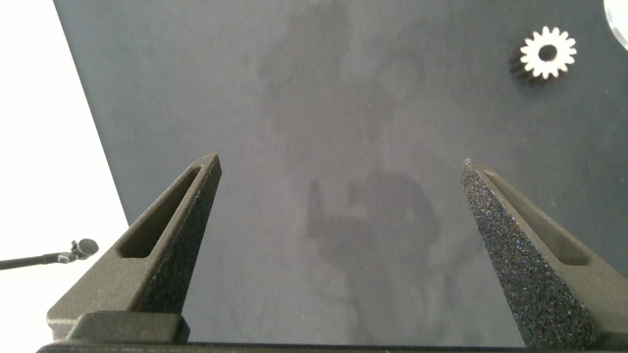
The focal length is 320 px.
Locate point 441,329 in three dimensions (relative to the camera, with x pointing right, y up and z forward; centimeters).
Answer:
(12.9, -15.6, 32.0)

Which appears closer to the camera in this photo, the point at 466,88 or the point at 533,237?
the point at 533,237

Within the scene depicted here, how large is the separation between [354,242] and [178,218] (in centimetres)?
26.5

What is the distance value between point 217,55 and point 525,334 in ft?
1.180

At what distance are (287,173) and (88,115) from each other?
0.852 ft

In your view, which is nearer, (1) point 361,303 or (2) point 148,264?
(2) point 148,264

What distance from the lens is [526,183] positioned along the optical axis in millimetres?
300

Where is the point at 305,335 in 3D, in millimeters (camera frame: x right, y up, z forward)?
(-9, -175, 347)

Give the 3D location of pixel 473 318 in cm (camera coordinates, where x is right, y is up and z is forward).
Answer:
(15.8, -14.1, 31.3)

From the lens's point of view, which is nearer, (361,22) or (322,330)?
(361,22)

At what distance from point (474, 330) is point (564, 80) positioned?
25.3 centimetres

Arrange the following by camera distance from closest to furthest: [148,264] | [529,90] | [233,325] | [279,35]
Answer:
[148,264], [529,90], [279,35], [233,325]

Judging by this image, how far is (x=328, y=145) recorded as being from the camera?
0.334 meters

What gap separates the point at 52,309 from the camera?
0.211 ft

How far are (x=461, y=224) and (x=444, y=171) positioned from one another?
2.16 inches

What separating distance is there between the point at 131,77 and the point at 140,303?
1.251 feet

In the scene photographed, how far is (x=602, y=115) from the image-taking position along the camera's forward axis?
0.935 feet

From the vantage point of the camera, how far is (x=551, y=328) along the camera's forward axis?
75 millimetres

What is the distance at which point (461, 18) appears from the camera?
30.4 centimetres

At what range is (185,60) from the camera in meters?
0.359

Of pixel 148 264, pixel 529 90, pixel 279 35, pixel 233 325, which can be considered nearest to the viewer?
pixel 148 264

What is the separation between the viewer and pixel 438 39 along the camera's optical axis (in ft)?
1.014

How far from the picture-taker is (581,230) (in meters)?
0.293
